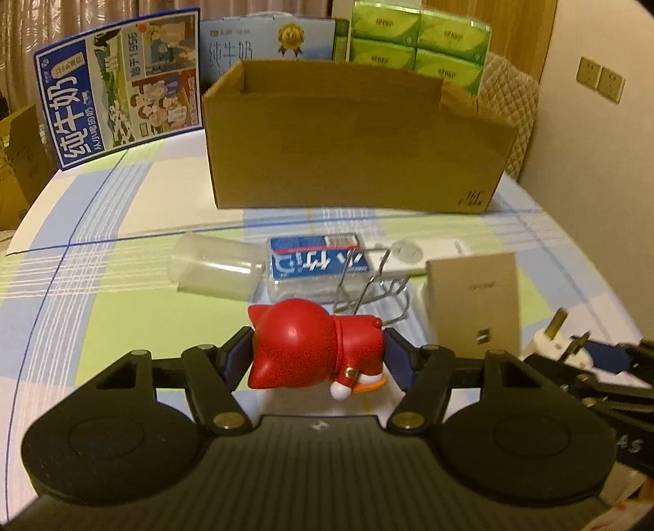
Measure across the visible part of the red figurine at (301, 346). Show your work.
Real span ≈ 5.9 cm
Edge pixels: (253, 340), (382, 358)
Span in the image = √((382 - 253)² + (358 - 340)²) = 130 px
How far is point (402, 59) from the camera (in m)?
0.47
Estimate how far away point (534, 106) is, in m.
0.66
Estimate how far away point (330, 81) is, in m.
0.41
